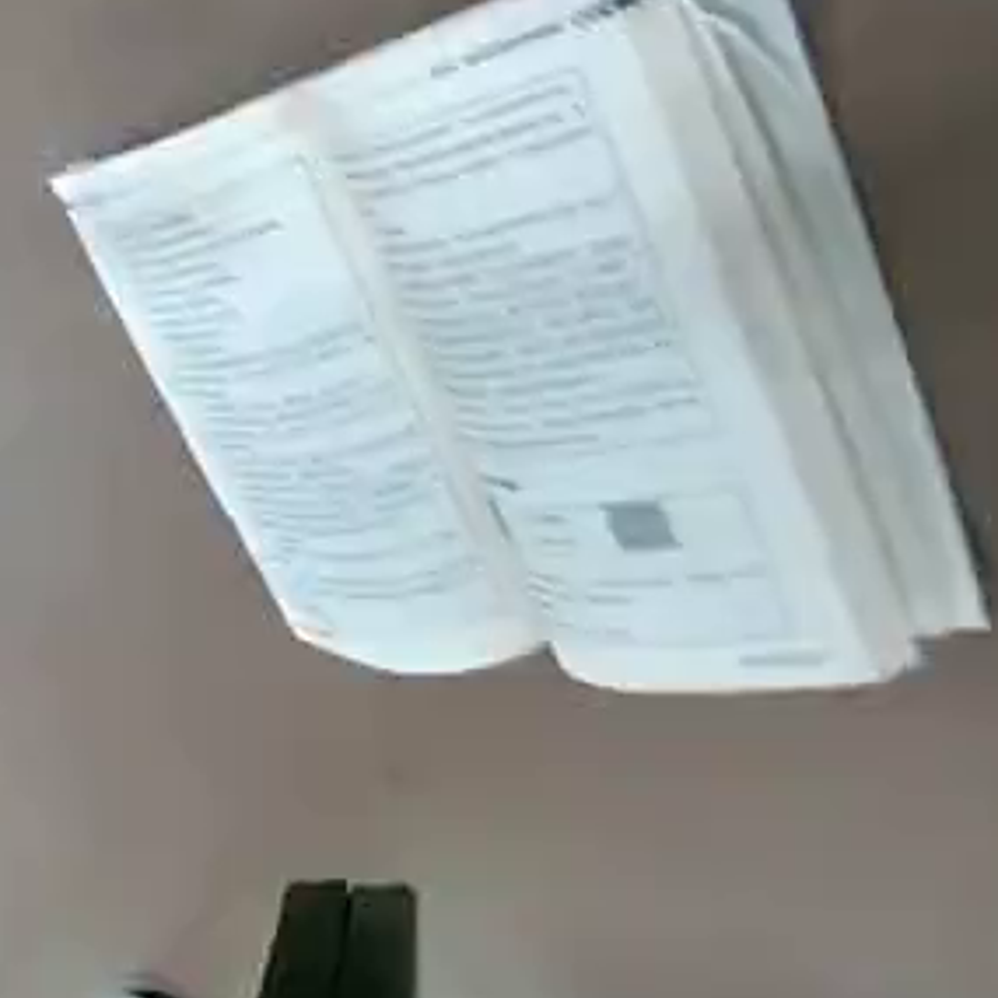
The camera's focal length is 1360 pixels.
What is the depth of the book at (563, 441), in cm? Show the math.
Real size ~ 24.2 cm
Endpoints: (400, 39), (665, 691)
Size in the image = sqrt((665 - 400)**2 + (691 - 39)**2) = 704 px
Distance from the camera = focal length * real size / size in the image = 1360 * 24.2 / 704 = 46.8 cm
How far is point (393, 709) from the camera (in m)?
0.66
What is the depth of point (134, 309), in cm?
55.7
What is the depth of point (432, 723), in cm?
64.7
